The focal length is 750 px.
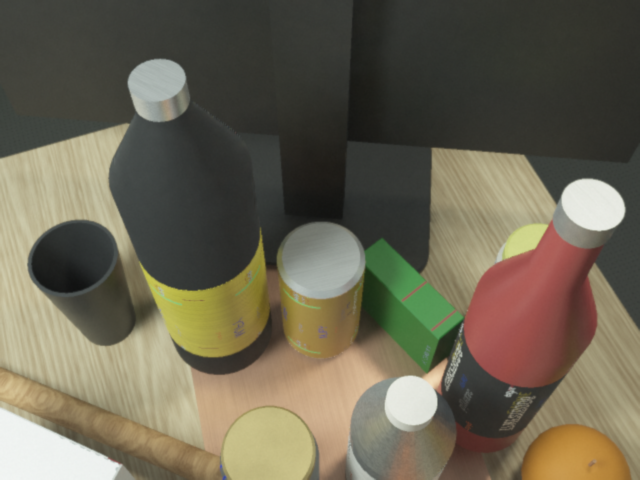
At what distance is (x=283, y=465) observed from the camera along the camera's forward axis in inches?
19.04

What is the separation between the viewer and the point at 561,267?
0.39m

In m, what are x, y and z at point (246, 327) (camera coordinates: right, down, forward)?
(-0.057, 0.068, 0.582)

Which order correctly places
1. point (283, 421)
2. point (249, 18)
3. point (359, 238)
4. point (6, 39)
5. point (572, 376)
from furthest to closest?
point (359, 238)
point (572, 376)
point (6, 39)
point (249, 18)
point (283, 421)

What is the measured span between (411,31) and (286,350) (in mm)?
285

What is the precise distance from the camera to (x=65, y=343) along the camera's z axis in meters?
0.65

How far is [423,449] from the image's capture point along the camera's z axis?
1.521ft

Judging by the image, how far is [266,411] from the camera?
50.2cm

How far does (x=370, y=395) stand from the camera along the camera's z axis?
491 mm

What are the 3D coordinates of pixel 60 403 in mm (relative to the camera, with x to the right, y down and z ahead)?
(-207, 130, 599)

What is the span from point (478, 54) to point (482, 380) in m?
0.23

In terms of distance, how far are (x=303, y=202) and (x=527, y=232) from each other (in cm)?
21.5

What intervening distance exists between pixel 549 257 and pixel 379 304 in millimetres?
252

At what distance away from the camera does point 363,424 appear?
1.573ft

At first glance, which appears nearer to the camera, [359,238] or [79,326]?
[79,326]

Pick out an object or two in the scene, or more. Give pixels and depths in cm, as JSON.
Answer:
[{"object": "bottle", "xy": [529, 322], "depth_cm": 43.0}, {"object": "box", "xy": [408, 307], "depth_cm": 58.9}]

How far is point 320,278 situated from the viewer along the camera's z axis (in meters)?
0.55
